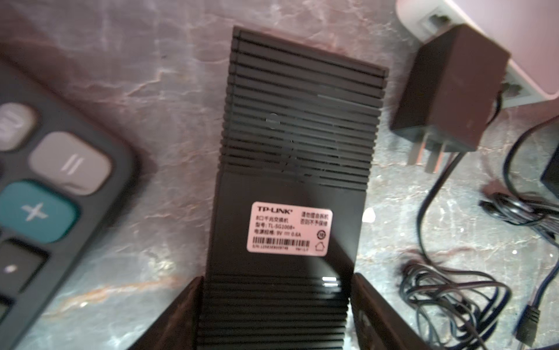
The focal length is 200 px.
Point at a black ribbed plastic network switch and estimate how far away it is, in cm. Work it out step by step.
Pixel: (296, 136)
Opposite edges: (215, 188), (364, 207)
Span in the image = √((364 - 215)² + (207 - 188)²) = 150 px
Actual span ≈ 6.4 cm
Distance from the camera = focal length · actual span / span in the image = 200 · 6.4 / 150 = 8.5 cm
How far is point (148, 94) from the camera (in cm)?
9.3
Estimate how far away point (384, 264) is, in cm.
12.5
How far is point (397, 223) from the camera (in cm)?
12.4
